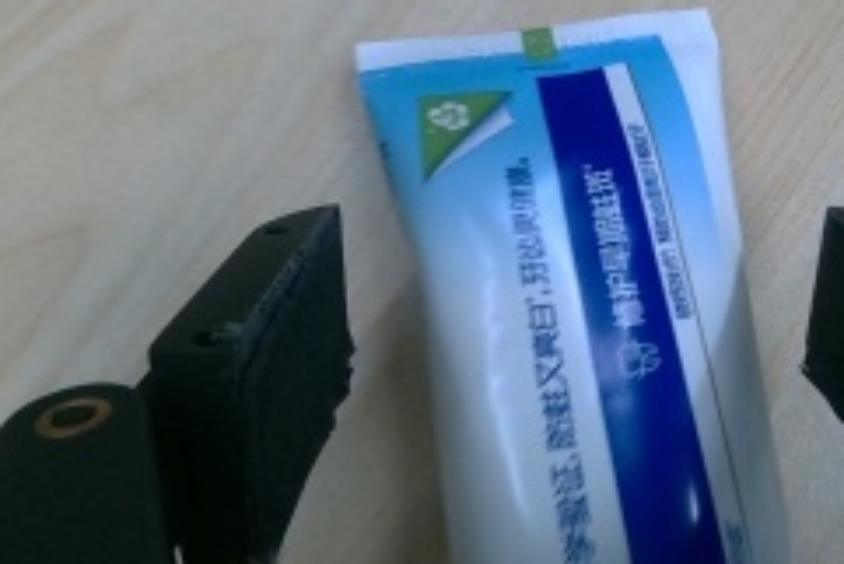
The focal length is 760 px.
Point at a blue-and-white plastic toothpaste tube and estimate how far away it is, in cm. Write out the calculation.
Pixel: (548, 127)
Endpoints: (431, 357), (746, 309)
Apparent size = √((746 − 431)² + (357 − 309)²) = 319 px
Real size ≈ 4.2 cm
Depth = focal length × real size / apparent size = 760 × 4.2 / 319 = 10.0 cm
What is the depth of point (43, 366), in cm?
11.7
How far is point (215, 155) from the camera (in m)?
0.127
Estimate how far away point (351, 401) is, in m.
0.116
